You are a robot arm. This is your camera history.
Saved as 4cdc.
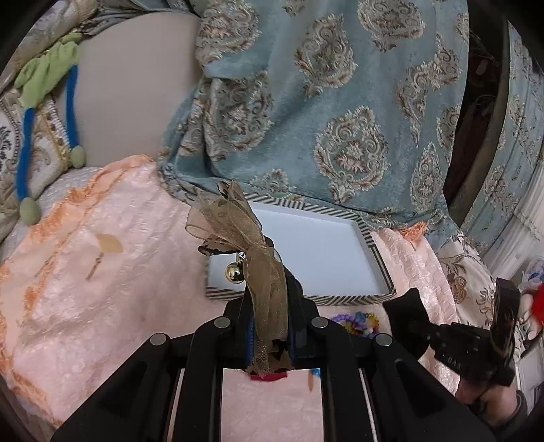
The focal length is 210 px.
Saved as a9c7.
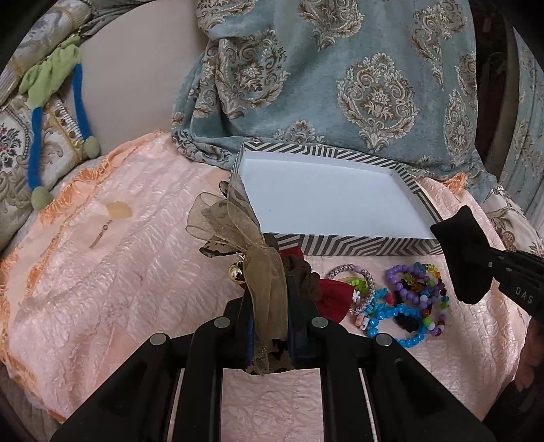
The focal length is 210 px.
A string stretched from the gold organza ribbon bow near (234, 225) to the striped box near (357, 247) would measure 15.7 cm.
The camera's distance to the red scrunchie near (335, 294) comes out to 17.3 cm.
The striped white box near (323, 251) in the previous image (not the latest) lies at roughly 40.7 cm from the camera.
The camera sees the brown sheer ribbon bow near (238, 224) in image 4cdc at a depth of 12.3 cm.
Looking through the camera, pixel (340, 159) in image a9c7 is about 38.4 cm away.
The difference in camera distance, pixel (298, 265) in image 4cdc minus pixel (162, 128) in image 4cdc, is -9.8 cm.
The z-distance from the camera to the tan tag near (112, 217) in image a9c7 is 25.6 cm.
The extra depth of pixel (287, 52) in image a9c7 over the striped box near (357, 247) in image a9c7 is 9.7 cm.
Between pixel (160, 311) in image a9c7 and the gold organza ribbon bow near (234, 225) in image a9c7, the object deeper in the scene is pixel (160, 311) in image a9c7.
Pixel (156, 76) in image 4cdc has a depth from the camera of 37.5 cm.
